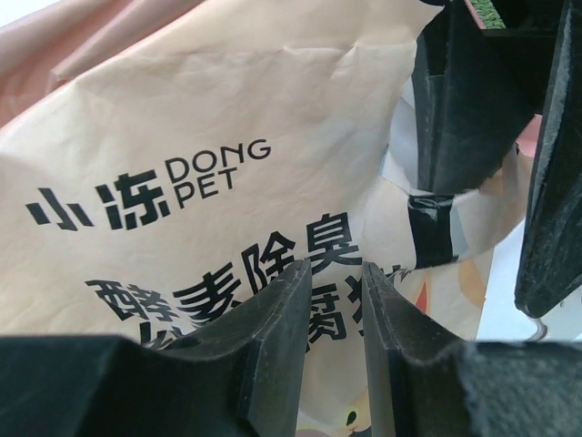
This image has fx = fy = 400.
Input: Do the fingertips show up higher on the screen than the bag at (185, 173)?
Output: No.
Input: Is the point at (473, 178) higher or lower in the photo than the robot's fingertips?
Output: The point at (473, 178) is higher in the photo.
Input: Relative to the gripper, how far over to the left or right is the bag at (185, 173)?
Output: About 43 millimetres left.
